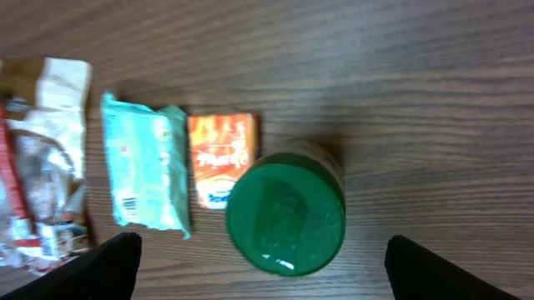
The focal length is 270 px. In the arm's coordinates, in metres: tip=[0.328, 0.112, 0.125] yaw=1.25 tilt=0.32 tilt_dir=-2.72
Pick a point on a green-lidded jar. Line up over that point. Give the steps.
Green-lidded jar: pixel (286, 200)
Where the gripper would land: (285, 198)
Error right in the image ≈ 0.001 m
Error up in the image ≈ -0.002 m
Image right, in the arm's axes = (cos(yaw), sin(yaw)) = (cos(1.25), sin(1.25)) = (0.315, 0.949)
Image up, in the arm's axes = (-sin(yaw), cos(yaw)) = (-0.949, 0.315)
Move = error right × image right + error up × image up = 0.001 × (0.315, 0.949) + (-0.002) × (-0.949, 0.315) = (0.002, 0.000) m
New position = tip + move = (0.328, 0.112) + (0.002, 0.000) = (0.330, 0.112) m
Length of the move = √(0.002² + 0.000²) = 0.002 m
Lined up before moving (within 0.02 m)? 0.002 < 0.02, so yes
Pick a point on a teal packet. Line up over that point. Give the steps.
Teal packet: pixel (145, 133)
Where the gripper would land: (285, 198)
Error right in the image ≈ -0.122 m
Error up in the image ≈ 0.023 m
Image right, in the arm's axes = (cos(yaw), sin(yaw)) = (cos(1.25), sin(1.25)) = (0.315, 0.949)
Image up, in the arm's axes = (-sin(yaw), cos(yaw)) = (-0.949, 0.315)
Move = error right × image right + error up × image up = -0.122 × (0.315, 0.949) + 0.023 × (-0.949, 0.315) = (-0.060, -0.109) m
New position = tip + move = (0.328, 0.112) + (-0.060, -0.109) = (0.268, 0.003) m
Length of the move = √((-0.060)² + (-0.109)²) = 0.124 m
Lined up before moving (within 0.02 m)? 0.124 ≥ 0.02, so no
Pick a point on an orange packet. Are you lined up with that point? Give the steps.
Orange packet: pixel (223, 133)
Where the gripper would land: (285, 198)
Error right in the image ≈ -0.058 m
Error up in the image ≈ 0.024 m
Image right, in the arm's axes = (cos(yaw), sin(yaw)) = (cos(1.25), sin(1.25)) = (0.315, 0.949)
Image up, in the arm's axes = (-sin(yaw), cos(yaw)) = (-0.949, 0.315)
Move = error right × image right + error up × image up = -0.058 × (0.315, 0.949) + 0.024 × (-0.949, 0.315) = (-0.041, -0.047) m
New position = tip + move = (0.328, 0.112) + (-0.041, -0.047) = (0.287, 0.065) m
Length of the move = √((-0.041)² + (-0.047)²) = 0.062 m
Lined up (within 0.02 m)? 0.062 ≥ 0.02, so no
